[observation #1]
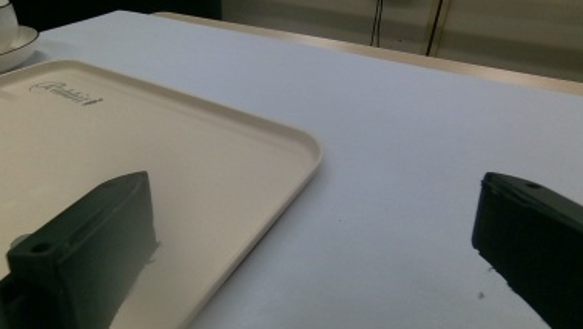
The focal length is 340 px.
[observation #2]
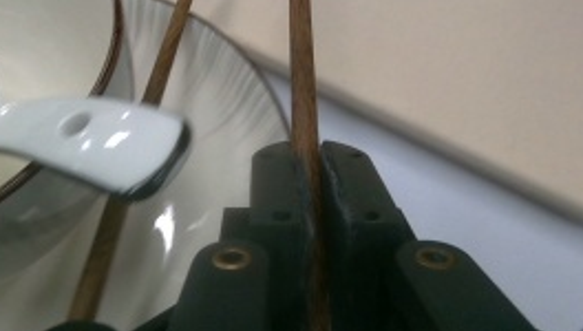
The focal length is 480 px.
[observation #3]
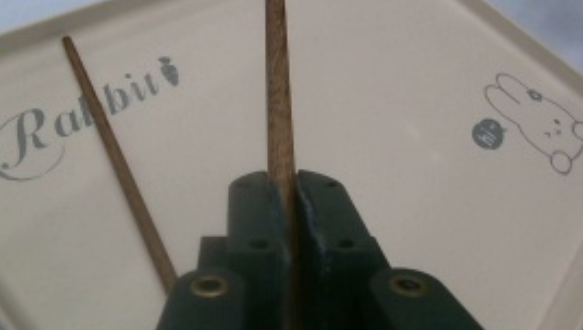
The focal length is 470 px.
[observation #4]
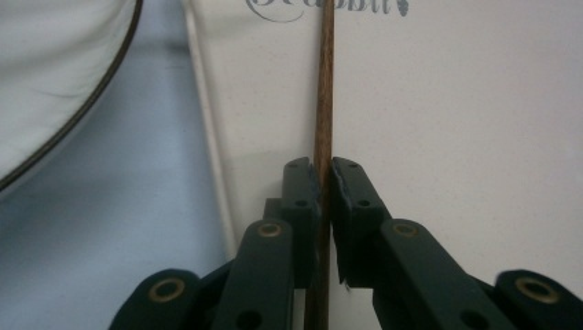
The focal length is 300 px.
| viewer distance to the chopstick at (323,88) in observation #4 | 130 mm |
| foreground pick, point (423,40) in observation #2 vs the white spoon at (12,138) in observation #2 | the white spoon at (12,138) in observation #2 |
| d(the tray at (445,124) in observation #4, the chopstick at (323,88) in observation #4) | 72 mm |
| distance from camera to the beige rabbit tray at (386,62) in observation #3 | 304 mm |
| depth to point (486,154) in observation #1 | 273 mm |
